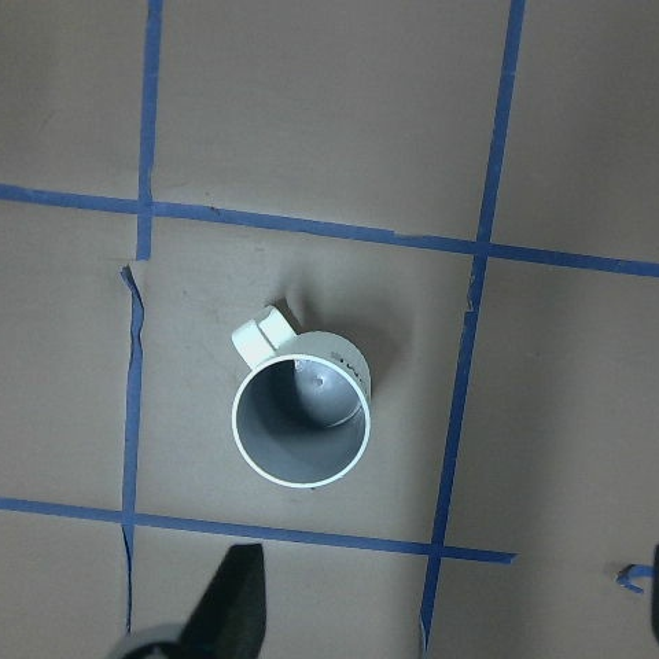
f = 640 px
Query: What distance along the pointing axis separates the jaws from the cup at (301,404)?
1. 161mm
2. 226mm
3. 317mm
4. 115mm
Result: 3.
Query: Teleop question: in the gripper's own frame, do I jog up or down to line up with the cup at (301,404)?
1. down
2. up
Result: 1.
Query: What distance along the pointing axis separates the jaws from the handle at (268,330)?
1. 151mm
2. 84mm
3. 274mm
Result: 3.
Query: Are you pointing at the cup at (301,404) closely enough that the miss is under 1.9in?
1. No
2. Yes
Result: 1.
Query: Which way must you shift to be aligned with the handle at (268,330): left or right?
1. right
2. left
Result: 2.
